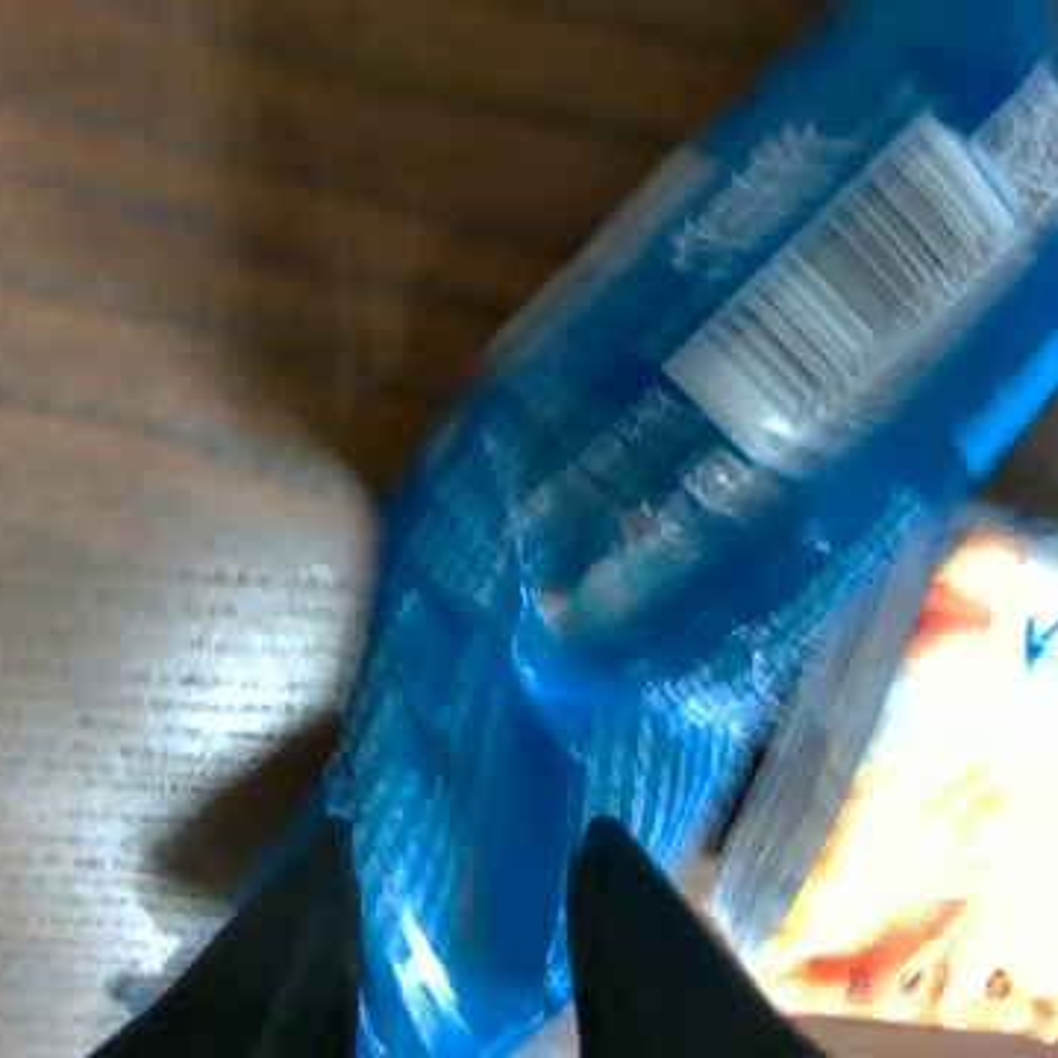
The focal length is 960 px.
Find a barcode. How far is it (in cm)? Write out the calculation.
Position in the image: (883, 263)
Endpoints: (723, 429), (986, 172)
Apparent size = √((986 - 723)² + (429 - 172)²) = 368 px
Physical size ≈ 3.6 cm
Distance from the camera = focal length × physical size / apparent size = 960 × 3.6 / 368 = 9.4 cm
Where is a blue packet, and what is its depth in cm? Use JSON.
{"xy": [774, 377], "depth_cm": 9.8}
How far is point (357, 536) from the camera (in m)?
0.131
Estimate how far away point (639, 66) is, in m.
0.115
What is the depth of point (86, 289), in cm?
11.6
